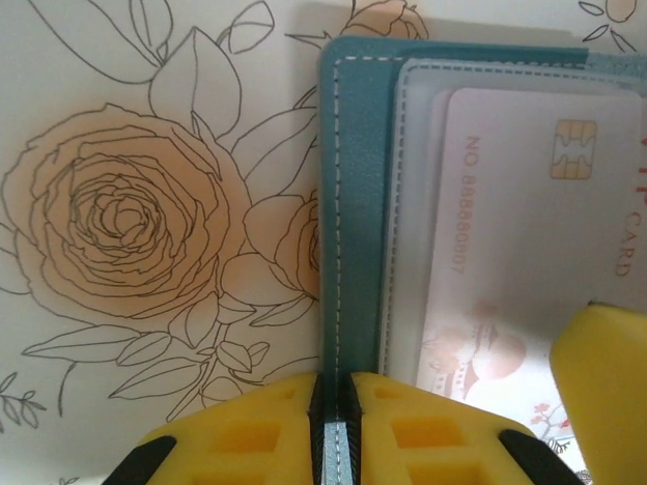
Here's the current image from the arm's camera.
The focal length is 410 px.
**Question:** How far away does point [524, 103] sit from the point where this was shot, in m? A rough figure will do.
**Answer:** approx. 0.07 m

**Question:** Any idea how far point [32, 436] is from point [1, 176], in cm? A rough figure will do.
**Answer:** approx. 5 cm

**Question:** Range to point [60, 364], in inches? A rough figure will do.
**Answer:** approx. 3 in

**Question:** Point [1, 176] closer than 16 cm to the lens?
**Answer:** yep

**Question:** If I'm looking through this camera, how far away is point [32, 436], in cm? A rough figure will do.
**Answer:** approx. 8 cm

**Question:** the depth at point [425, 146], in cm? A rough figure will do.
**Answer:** approx. 7 cm

